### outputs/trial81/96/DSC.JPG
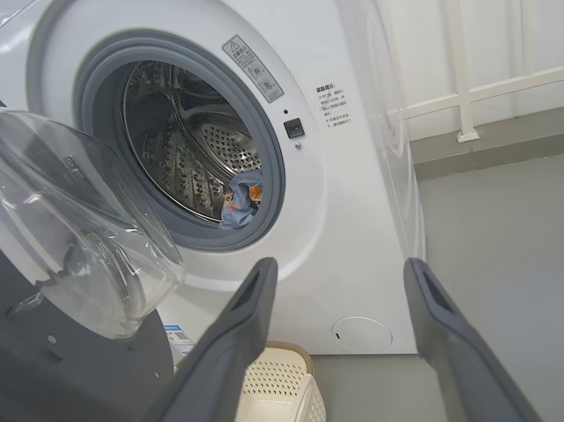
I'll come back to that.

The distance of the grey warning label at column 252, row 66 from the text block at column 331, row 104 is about 0.10 metres.
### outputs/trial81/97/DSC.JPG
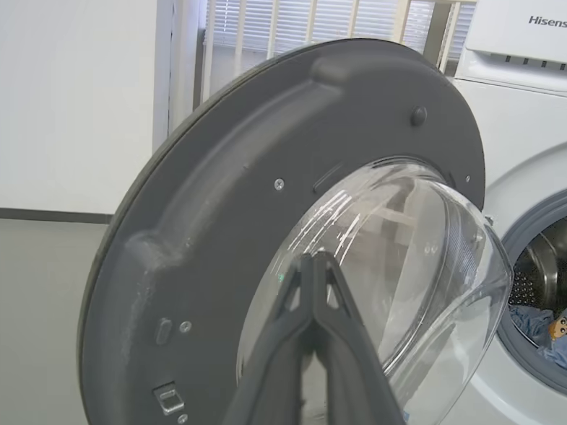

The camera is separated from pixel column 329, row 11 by 1.24 metres.
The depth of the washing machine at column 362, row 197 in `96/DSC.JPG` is 0.38 metres.
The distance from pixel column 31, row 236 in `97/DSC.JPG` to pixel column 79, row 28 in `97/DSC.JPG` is 0.70 metres.
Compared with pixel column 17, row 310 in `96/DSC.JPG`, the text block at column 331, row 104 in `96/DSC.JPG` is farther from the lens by 0.11 metres.
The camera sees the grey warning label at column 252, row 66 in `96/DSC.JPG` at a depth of 0.36 metres.
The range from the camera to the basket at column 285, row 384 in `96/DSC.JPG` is 0.53 metres.
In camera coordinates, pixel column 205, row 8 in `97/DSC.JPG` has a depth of 1.49 metres.
